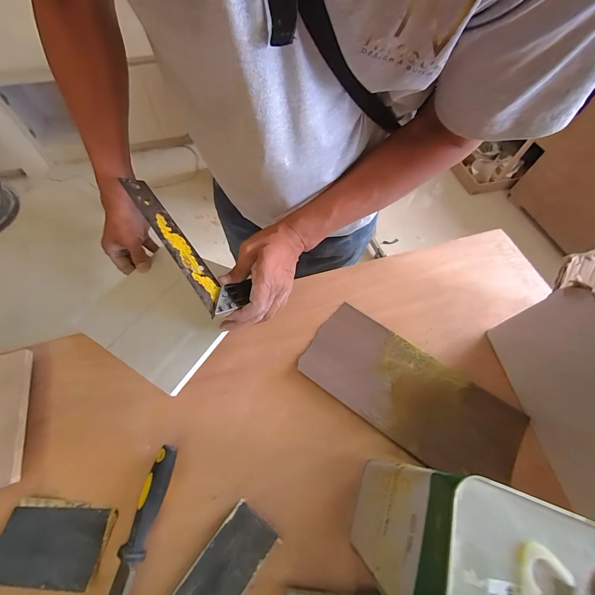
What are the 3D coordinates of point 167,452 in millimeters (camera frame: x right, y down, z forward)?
(-164, 197, 355)

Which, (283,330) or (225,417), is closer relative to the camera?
(225,417)

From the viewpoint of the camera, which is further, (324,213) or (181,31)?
(324,213)

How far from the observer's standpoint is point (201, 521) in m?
0.342

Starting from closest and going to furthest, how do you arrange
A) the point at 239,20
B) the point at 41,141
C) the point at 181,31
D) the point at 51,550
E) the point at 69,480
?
the point at 239,20 < the point at 181,31 < the point at 51,550 < the point at 69,480 < the point at 41,141

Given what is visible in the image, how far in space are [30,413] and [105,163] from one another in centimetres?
37.1

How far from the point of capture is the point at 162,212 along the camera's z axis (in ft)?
1.318

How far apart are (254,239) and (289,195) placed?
7.3 centimetres

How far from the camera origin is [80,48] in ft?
1.100

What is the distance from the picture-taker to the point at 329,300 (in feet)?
1.618

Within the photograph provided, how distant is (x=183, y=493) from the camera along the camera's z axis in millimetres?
356

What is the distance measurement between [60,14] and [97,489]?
56.0 centimetres

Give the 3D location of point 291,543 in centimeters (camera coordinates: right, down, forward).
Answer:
(-0.7, 29.4, 33.5)

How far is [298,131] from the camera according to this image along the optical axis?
0.279m

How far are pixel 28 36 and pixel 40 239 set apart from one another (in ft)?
3.406

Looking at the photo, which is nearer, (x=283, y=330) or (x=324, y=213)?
(x=324, y=213)

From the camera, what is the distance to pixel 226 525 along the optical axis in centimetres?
33.0

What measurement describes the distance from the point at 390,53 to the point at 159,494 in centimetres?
49.6

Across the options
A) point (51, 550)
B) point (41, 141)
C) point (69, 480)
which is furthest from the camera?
point (41, 141)

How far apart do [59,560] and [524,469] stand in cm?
61.0

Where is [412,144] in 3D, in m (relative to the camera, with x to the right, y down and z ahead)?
(0.136, -0.182, 0.333)

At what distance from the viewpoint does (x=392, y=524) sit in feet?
0.805

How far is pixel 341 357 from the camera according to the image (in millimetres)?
446
